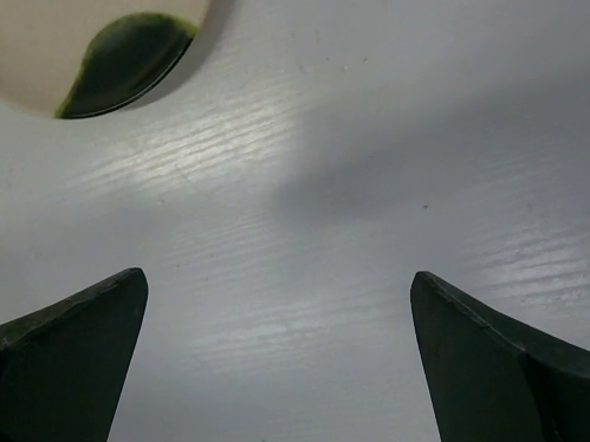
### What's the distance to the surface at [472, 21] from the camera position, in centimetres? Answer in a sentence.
From the viewpoint of this photo, the surface at [472, 21] is 19.0 cm away.

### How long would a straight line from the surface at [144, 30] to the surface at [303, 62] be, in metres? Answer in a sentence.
A straight line from the surface at [144, 30] to the surface at [303, 62] would be 0.072 m long.

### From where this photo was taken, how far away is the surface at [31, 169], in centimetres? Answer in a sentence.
The camera is separated from the surface at [31, 169] by 24.1 cm.

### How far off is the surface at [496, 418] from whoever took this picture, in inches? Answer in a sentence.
From the lens, the surface at [496, 418] is about 3.4 in away.

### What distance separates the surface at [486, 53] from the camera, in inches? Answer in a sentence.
The surface at [486, 53] sits 7.6 in from the camera.

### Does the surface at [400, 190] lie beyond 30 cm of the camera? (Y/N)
N

